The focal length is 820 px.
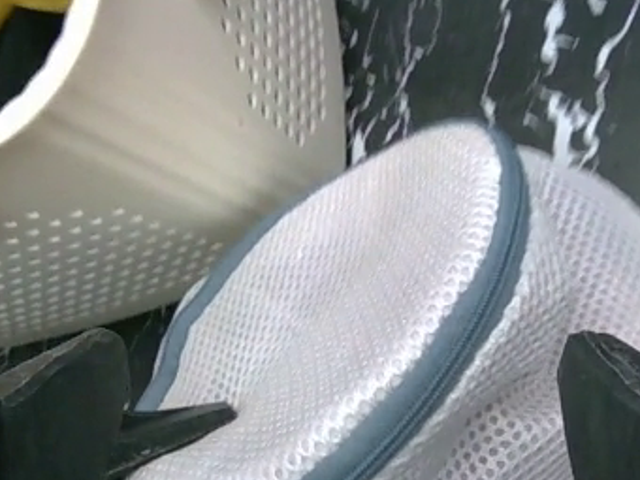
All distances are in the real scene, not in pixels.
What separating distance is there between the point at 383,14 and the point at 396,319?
247 mm

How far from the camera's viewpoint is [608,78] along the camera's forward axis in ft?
1.16

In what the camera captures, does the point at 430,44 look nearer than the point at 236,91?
No

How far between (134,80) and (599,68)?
0.691 ft

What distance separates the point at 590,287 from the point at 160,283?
0.22 meters

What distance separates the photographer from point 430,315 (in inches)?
7.87

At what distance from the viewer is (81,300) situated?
1.267ft

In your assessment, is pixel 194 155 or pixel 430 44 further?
pixel 430 44

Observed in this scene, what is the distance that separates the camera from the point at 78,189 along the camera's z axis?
27.9 centimetres

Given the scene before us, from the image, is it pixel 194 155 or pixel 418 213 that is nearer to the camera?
pixel 418 213

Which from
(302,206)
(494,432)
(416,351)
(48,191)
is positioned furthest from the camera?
(302,206)

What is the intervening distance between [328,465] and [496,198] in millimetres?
79

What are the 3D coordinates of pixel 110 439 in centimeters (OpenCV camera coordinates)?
(-3.5, 3.4, 14.0)

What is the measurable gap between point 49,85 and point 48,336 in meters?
0.24

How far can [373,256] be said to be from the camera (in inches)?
9.97

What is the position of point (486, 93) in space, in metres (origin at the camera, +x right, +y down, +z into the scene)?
(0.079, -0.069, 0.380)

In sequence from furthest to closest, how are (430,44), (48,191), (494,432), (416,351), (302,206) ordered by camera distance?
(430,44) → (302,206) → (48,191) → (494,432) → (416,351)

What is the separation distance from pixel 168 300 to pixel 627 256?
0.790 feet

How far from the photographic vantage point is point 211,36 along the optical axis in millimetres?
291

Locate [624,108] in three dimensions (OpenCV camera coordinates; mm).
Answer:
(133, -58, 347)

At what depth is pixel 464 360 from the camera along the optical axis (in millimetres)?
197

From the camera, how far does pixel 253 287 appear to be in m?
0.29

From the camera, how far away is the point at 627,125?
34.5 centimetres
